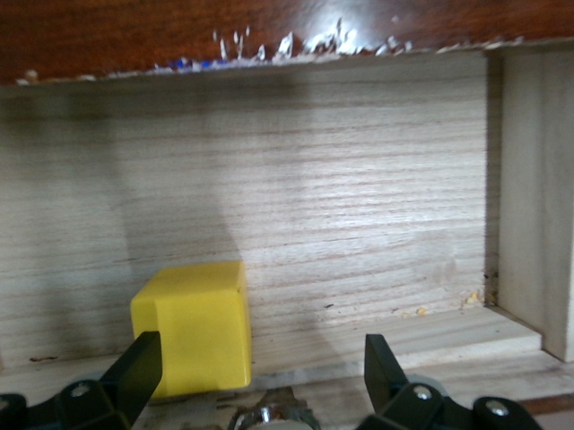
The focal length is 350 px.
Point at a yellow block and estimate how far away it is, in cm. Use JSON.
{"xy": [195, 305], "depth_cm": 15.2}
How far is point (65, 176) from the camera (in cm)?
18.3
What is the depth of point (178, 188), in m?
0.19
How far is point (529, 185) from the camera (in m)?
0.19
